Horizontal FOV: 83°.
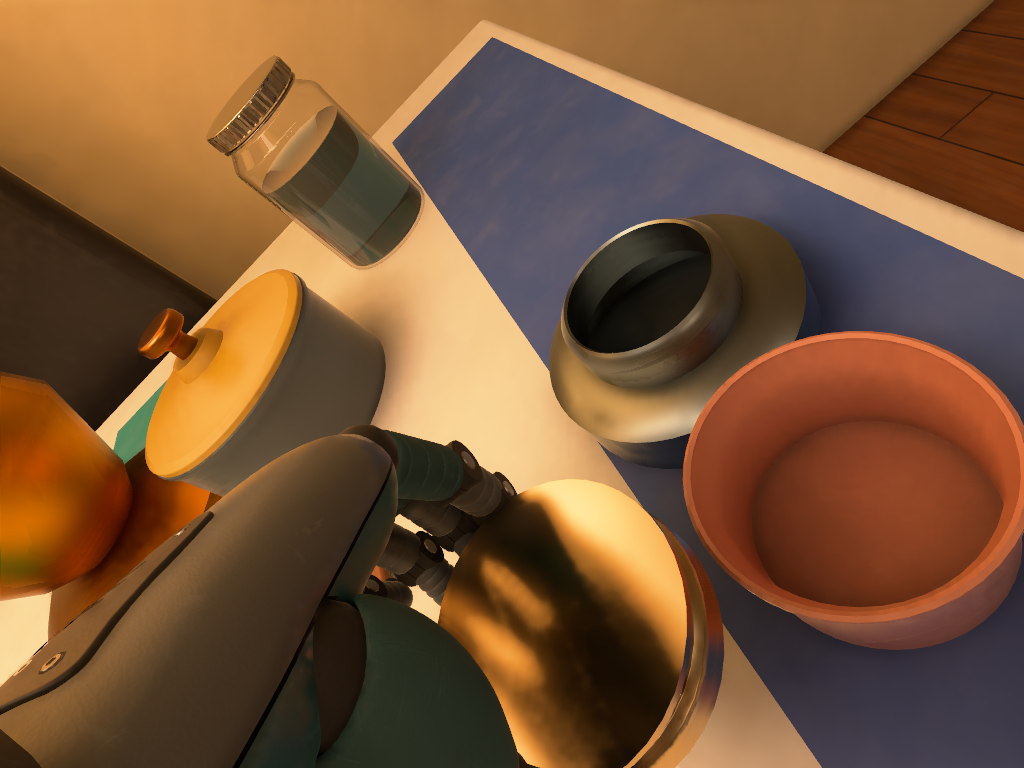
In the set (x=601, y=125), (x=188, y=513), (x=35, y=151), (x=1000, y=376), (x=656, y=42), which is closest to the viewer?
(x=1000, y=376)

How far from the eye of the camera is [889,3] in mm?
1215

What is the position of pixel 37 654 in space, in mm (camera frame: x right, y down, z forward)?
(-66, 37, 81)

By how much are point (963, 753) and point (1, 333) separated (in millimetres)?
1066

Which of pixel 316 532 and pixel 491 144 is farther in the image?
pixel 491 144

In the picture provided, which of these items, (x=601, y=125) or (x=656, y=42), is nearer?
(x=601, y=125)

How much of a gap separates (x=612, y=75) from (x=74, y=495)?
0.520 m

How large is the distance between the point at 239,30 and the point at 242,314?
0.694 metres

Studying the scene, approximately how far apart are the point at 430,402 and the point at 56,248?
69.5cm

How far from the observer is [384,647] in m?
0.090

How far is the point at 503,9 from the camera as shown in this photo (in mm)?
974

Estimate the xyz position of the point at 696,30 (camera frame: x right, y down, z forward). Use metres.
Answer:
(0.351, -0.672, 1.107)

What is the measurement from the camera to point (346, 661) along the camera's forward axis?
0.087m

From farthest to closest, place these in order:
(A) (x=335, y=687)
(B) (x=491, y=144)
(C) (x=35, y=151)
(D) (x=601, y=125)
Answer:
(C) (x=35, y=151), (B) (x=491, y=144), (D) (x=601, y=125), (A) (x=335, y=687)

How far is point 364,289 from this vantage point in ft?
1.732

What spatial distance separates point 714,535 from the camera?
0.584ft

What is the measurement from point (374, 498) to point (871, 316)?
0.214m

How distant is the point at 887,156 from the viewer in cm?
127.0

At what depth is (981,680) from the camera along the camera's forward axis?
0.539 feet

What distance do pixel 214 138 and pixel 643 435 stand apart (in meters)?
0.401

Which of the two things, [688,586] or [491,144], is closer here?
[688,586]

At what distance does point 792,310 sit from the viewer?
8.76 inches

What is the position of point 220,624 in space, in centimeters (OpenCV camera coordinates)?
(-3.9, 3.2, 7.7)
